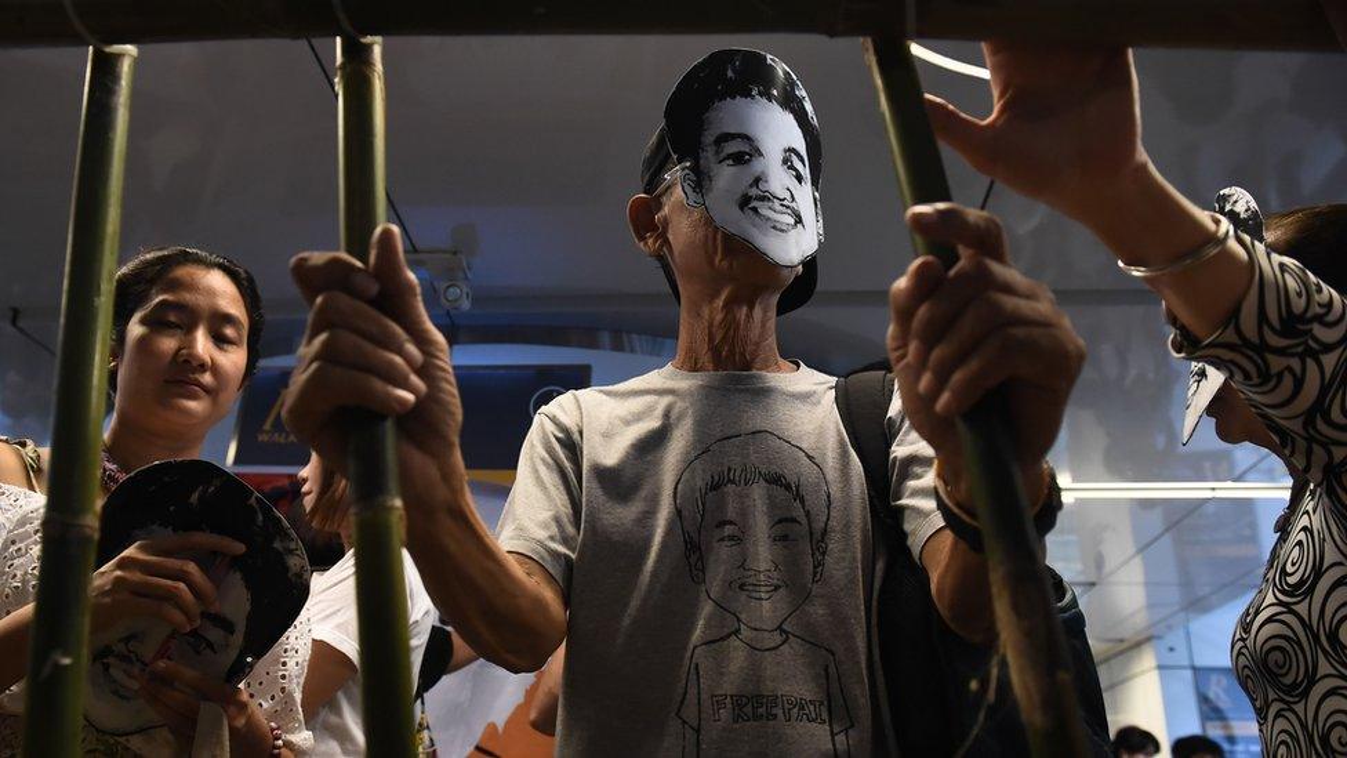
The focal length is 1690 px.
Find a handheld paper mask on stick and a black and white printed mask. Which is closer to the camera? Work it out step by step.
Handheld paper mask on stick: at (236, 581), depth: about 127.0 cm
Black and white printed mask: at (1202, 372), depth: about 167.0 cm
Comparison: 127.0 < 167.0
Closer: handheld paper mask on stick
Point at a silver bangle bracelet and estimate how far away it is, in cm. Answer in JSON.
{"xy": [1188, 257], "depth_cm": 114.6}
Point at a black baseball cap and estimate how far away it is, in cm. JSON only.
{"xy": [653, 182], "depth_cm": 158.3}
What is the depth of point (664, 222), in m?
1.56
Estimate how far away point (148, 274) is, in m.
1.71
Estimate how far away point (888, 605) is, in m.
1.29
